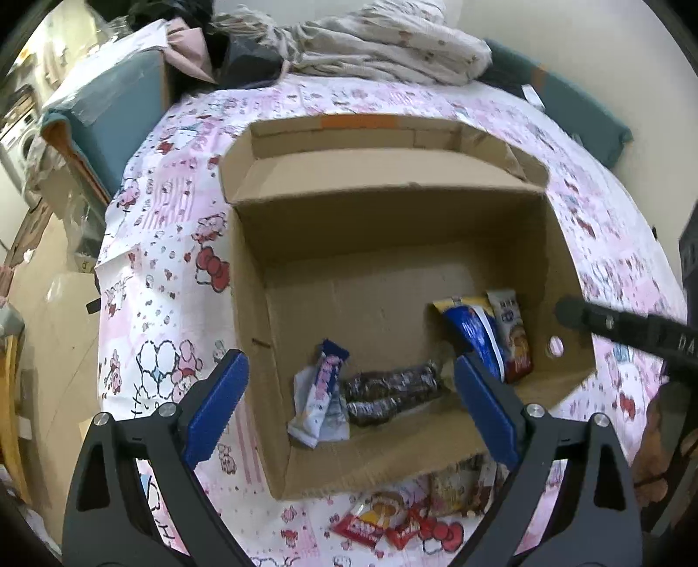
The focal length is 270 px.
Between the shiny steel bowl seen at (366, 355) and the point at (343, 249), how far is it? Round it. I can't see the shiny steel bowl here.
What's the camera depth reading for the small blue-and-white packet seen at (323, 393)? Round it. 8 inches
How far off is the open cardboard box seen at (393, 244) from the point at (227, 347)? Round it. 8 inches
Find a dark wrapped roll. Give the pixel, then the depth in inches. (393, 388), 9 inches
